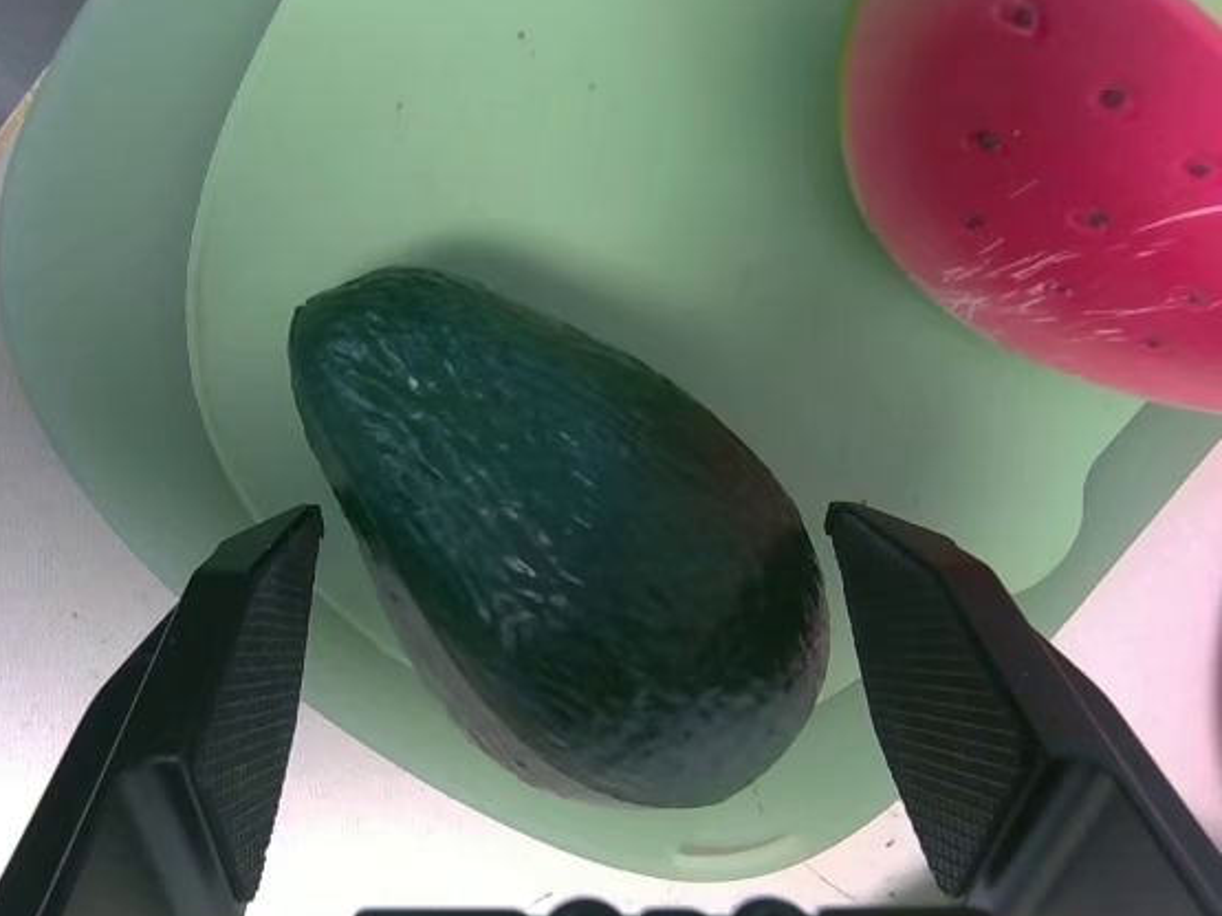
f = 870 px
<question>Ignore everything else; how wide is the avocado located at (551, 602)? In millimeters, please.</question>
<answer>55 millimeters</answer>
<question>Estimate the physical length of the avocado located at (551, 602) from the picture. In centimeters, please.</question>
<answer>8 centimeters</answer>
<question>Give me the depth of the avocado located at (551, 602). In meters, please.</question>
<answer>0.10 meters</answer>
